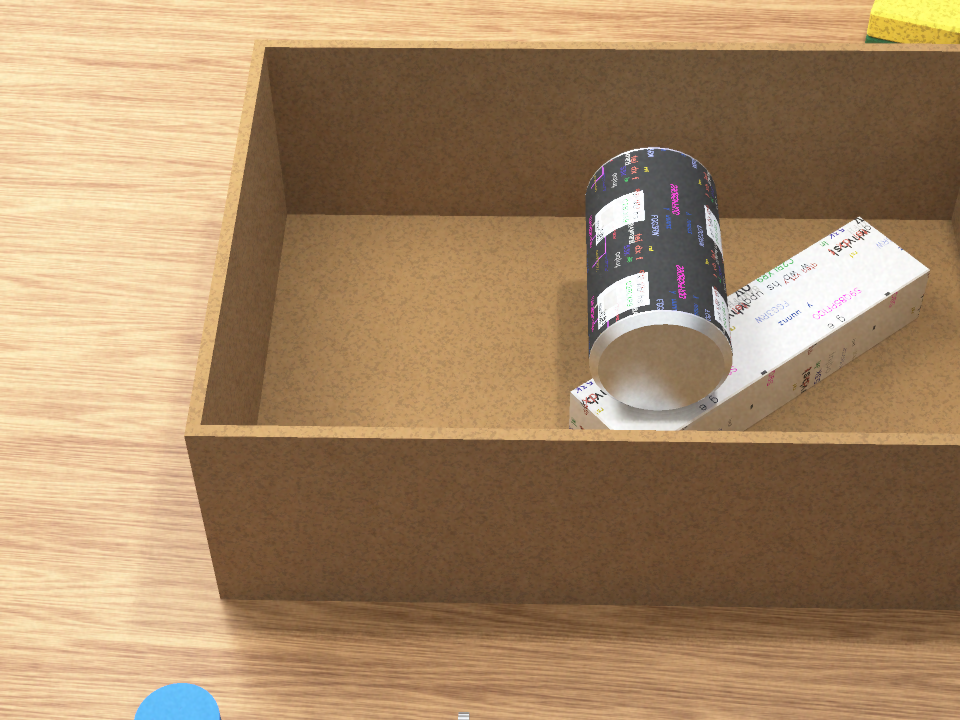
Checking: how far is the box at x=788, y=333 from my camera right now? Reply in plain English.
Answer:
From the look of it, the box at x=788, y=333 is 85.5 centimetres from the camera.
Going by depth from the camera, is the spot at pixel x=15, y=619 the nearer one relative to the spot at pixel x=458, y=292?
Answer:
yes
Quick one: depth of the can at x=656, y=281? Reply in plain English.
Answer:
The can at x=656, y=281 has a depth from the camera of 78.9 centimetres.
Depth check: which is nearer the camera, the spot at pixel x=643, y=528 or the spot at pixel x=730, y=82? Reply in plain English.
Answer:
Comparing the spot at pixel x=643, y=528 and the spot at pixel x=730, y=82, the smaller distance from the camera belongs to the spot at pixel x=643, y=528.
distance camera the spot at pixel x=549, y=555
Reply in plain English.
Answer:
Along the camera's viewing axis, the spot at pixel x=549, y=555 is 77.0 centimetres out.
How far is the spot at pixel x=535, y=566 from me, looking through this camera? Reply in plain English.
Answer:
Looking through the camera, the spot at pixel x=535, y=566 is about 77.7 centimetres away.
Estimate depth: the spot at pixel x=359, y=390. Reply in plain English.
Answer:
The photo places the spot at pixel x=359, y=390 at a depth of 88.3 centimetres.
